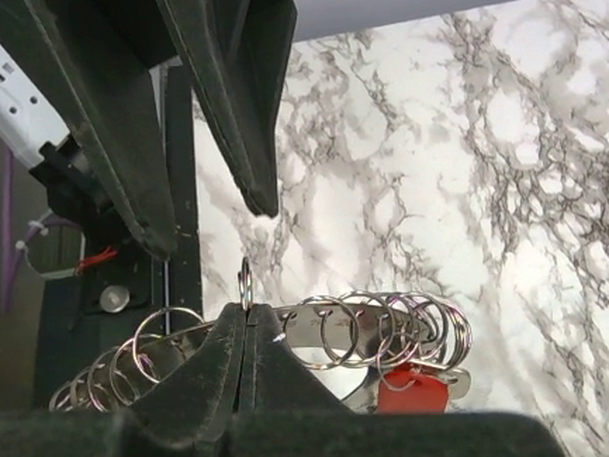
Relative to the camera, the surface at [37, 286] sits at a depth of fifty-five centimetres.
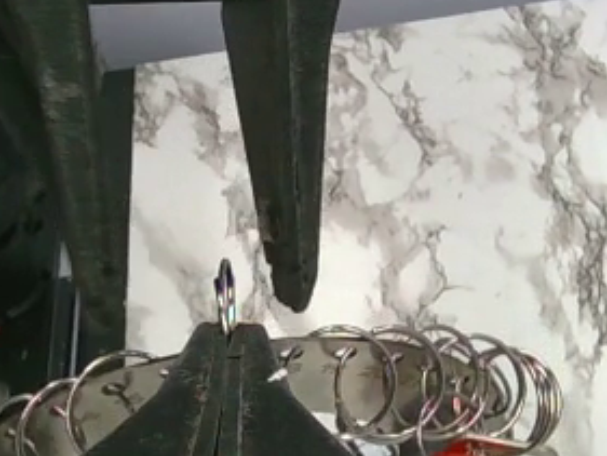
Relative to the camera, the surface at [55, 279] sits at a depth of fifty-eight centimetres.
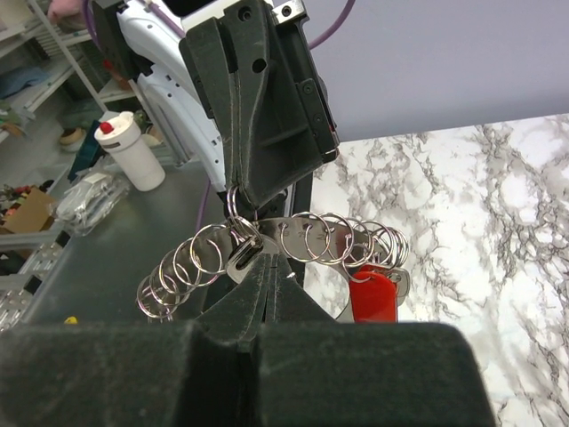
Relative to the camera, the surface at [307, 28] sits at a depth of sixty-four centimetres.
